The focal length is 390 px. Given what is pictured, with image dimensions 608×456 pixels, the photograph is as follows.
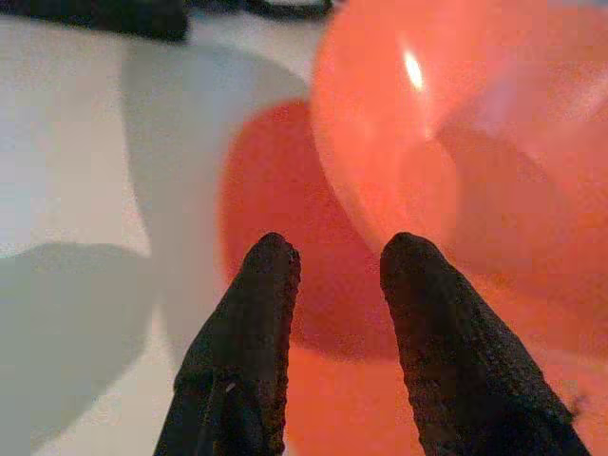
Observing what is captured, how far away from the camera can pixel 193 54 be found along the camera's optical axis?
238mm

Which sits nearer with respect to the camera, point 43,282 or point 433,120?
point 43,282

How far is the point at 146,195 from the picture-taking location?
0.165 meters

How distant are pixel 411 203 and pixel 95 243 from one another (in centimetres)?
14.0

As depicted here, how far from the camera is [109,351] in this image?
12.5 cm

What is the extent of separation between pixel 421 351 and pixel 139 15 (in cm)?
23.4

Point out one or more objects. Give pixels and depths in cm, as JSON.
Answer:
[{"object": "bowl", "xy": [456, 143], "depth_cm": 20.3}]

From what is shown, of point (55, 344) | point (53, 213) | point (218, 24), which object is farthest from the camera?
point (218, 24)

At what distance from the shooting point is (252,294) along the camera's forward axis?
73 millimetres

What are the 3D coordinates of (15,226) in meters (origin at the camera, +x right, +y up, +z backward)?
(-0.104, 0.002, -0.139)

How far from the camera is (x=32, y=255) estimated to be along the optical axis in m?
0.135

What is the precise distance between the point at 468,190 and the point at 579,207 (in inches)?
2.03

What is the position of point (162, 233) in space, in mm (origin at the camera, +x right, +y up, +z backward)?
(-57, -1, -156)

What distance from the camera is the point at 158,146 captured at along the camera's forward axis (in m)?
0.184

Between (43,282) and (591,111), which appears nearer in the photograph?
(43,282)

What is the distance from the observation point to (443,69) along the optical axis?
0.193 meters

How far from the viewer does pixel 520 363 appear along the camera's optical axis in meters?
0.061

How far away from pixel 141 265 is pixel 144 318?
22 mm
